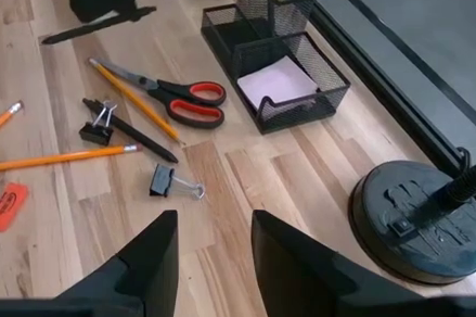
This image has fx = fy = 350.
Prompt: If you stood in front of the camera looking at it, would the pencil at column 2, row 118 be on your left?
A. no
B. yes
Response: A. no

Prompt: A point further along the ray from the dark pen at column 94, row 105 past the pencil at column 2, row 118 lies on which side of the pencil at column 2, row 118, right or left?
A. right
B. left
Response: B. left

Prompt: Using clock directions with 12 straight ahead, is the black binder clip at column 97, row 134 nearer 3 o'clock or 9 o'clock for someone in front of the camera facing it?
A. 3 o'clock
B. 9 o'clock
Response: A. 3 o'clock

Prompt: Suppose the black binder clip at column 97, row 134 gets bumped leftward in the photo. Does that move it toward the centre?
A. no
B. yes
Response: A. no

